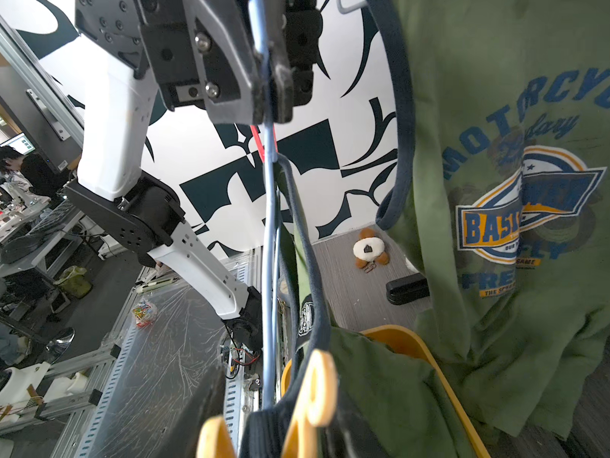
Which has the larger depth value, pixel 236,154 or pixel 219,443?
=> pixel 236,154
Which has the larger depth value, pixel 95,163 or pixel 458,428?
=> pixel 458,428
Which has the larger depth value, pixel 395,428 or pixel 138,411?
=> pixel 138,411
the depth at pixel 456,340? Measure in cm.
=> 37.2
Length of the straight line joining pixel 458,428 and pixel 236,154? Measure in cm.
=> 63.8
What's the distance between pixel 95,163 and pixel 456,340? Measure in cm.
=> 51.7
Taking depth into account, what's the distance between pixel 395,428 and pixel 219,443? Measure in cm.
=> 36.0
